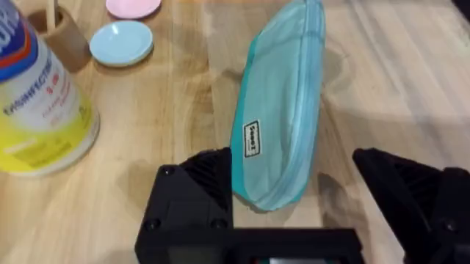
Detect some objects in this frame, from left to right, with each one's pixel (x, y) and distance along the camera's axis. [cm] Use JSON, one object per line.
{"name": "yellow disinfecting wipes canister", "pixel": [47, 122], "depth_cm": 22.2}
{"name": "wooden cup", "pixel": [65, 40], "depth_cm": 30.5}
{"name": "light blue plate", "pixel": [123, 43], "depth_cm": 34.7}
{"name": "teal pencil case", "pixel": [273, 138], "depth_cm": 21.4}

